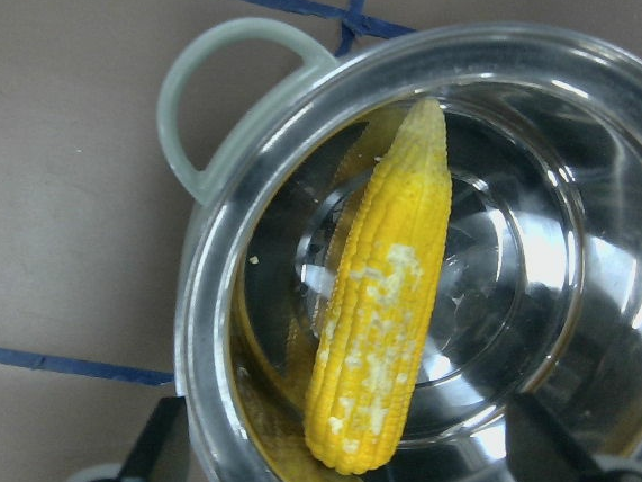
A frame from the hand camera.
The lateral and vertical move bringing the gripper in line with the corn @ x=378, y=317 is 0.02 metres to the right and 0.01 metres up.
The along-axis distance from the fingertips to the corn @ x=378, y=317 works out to 0.08 metres.
